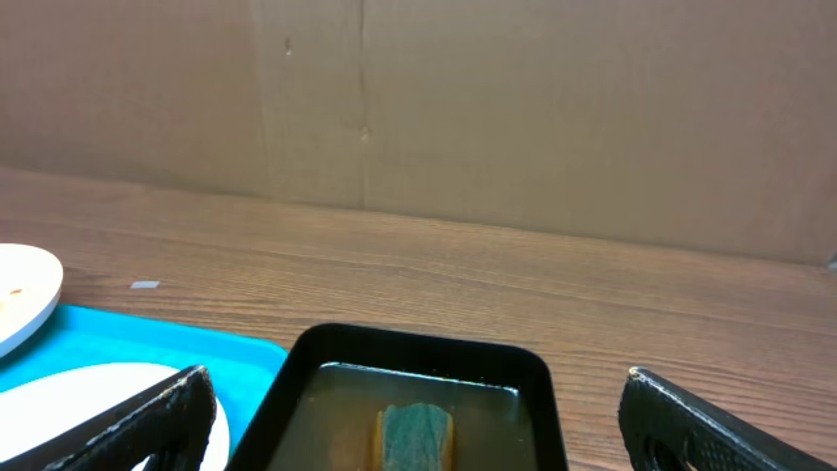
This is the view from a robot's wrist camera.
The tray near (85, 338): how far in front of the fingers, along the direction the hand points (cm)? 22 centimetres
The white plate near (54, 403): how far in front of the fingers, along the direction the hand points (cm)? 14 centimetres
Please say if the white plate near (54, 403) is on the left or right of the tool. left
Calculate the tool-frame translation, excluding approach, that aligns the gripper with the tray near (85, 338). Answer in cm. left 28 centimetres and down 16 centimetres
